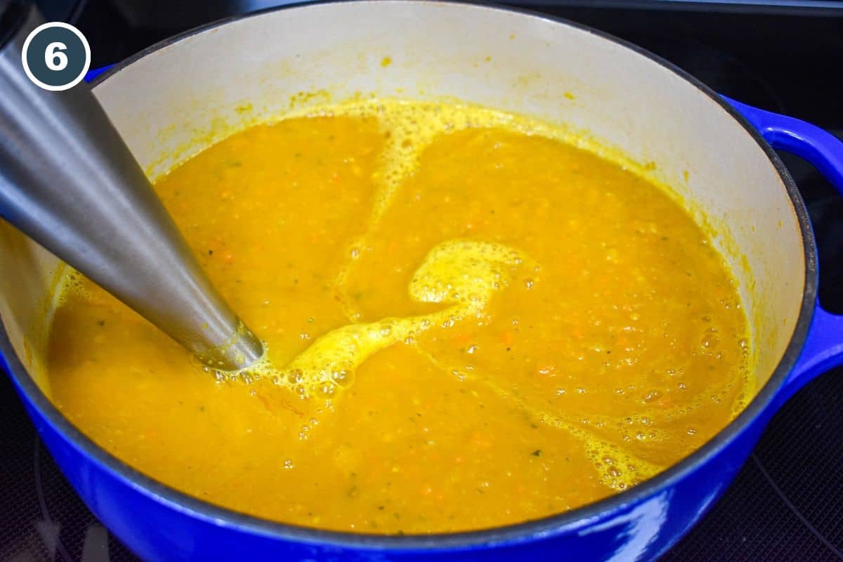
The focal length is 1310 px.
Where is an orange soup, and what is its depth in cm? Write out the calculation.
Location: (417, 328)
Edge pixels: (53, 348), (741, 312)
Size in pixels = sqrt((741 - 53)**2 + (348 - 312)**2) = 689 px
Real size ~ 24.5 cm
Distance = focal length * real size / size in pixels = 1310 * 24.5 / 689 = 46.6 cm
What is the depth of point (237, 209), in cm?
51.3
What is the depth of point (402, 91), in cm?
56.6
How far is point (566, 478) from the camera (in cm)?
41.8
